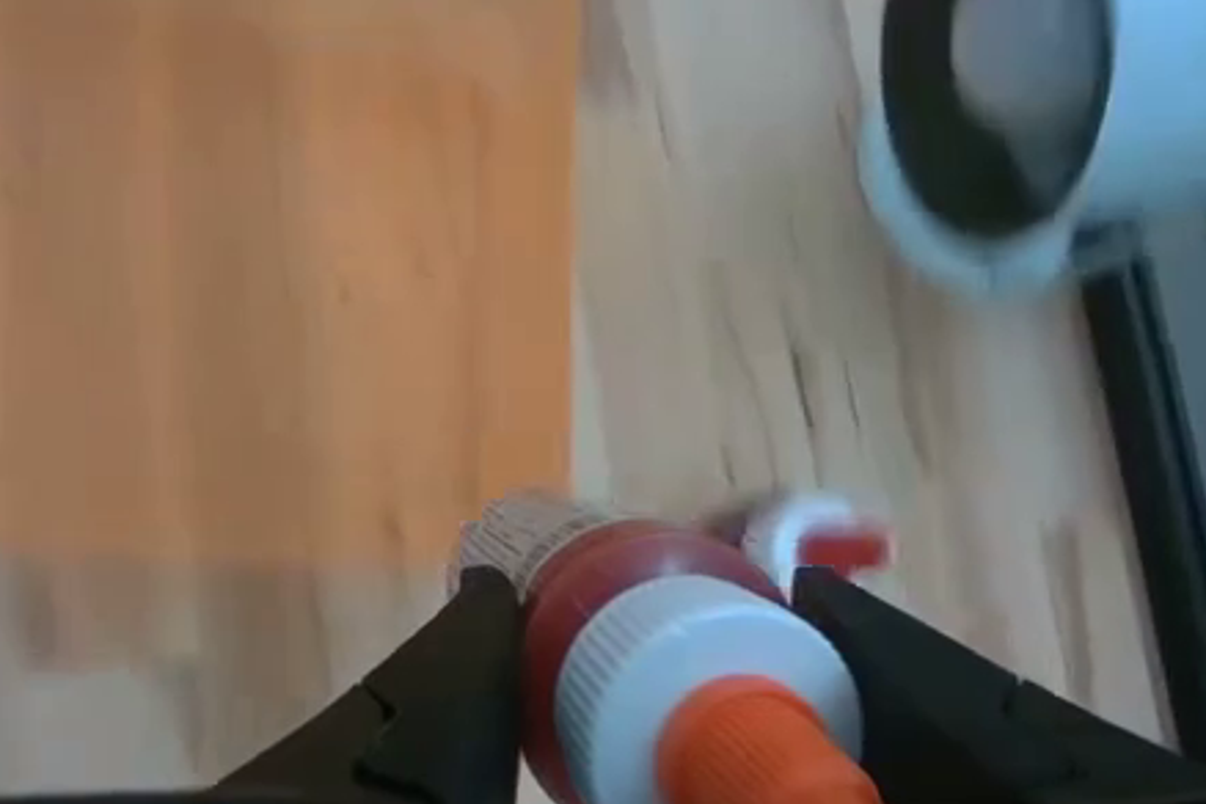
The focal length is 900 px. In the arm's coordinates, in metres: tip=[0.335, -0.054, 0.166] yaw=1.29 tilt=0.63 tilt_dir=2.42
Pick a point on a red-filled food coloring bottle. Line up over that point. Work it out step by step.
Red-filled food coloring bottle: pixel (670, 678)
Where the gripper would land: (659, 600)
Gap right in the picture ≈ -0.010 m
Gap up in the picture ≈ -0.008 m
Picture right, in the arm's axes = (cos(yaw), sin(yaw)) = (cos(1.29), sin(1.29)) = (0.277, 0.961)
Picture up, in the arm's axes = (-sin(yaw), cos(yaw)) = (-0.961, 0.277)
Move = gap right · picture right + gap up · picture up = -0.010 · (0.277, 0.961) + (-0.008) · (-0.961, 0.277) = (0.005, -0.012) m
Goal = tip + move = (0.335, -0.054) + (0.005, -0.012) = (0.340, -0.066) m
Length of the move = √(0.005² + (-0.012)²) = 0.013 m
Lined up to begin with (within 0.02 m)? 0.013 < 0.02, so yes
